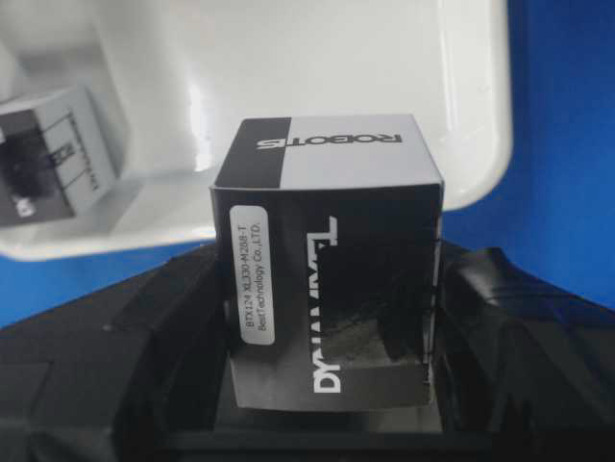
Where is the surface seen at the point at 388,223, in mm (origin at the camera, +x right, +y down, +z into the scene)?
(17, -3, 125)

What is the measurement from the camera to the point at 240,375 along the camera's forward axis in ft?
0.486

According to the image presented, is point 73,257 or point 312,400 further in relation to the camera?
point 73,257

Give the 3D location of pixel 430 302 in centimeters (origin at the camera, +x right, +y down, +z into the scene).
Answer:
(2.7, 1.3, 13.4)

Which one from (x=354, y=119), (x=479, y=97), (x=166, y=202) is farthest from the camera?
(x=166, y=202)

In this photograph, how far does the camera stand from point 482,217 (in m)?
0.344

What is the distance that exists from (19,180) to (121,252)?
0.289ft

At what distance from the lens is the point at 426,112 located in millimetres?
320

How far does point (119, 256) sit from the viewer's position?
38.3 cm

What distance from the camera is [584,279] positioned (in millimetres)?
354

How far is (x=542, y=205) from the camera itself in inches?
13.28

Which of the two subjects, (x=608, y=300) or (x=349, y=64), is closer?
(x=349, y=64)

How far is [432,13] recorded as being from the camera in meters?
0.299

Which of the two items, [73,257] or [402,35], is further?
[73,257]

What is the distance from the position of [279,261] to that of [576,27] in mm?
238

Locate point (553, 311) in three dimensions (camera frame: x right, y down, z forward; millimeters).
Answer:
(37, 11, 92)

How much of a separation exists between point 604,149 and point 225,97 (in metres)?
0.198

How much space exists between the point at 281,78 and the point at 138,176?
100mm

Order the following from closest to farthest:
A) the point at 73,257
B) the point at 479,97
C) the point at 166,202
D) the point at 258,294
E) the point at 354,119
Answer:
the point at 258,294 < the point at 354,119 < the point at 479,97 < the point at 166,202 < the point at 73,257

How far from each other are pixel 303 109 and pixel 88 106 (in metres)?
0.115

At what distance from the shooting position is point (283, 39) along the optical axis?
313mm

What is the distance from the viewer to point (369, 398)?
147 mm

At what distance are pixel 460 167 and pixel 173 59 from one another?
0.157 m
